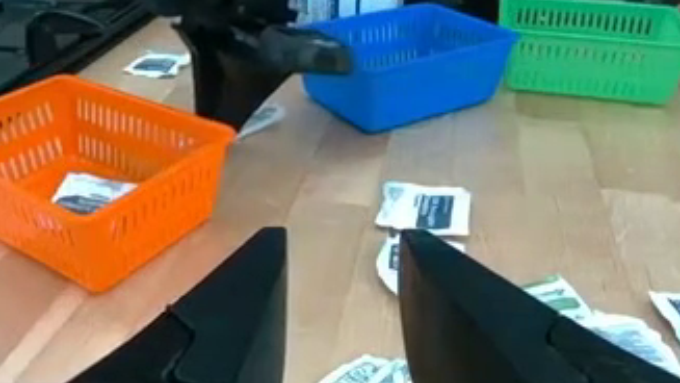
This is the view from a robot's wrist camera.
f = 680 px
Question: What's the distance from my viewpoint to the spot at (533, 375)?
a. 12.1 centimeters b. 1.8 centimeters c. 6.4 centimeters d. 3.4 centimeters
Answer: c. 6.4 centimeters

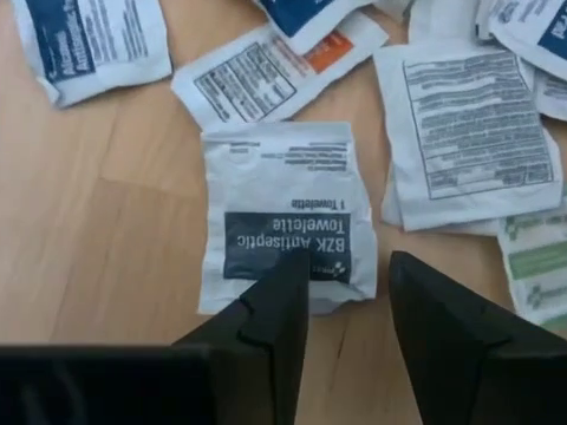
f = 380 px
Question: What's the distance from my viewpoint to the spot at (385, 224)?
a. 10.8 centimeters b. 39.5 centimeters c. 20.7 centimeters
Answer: a. 10.8 centimeters

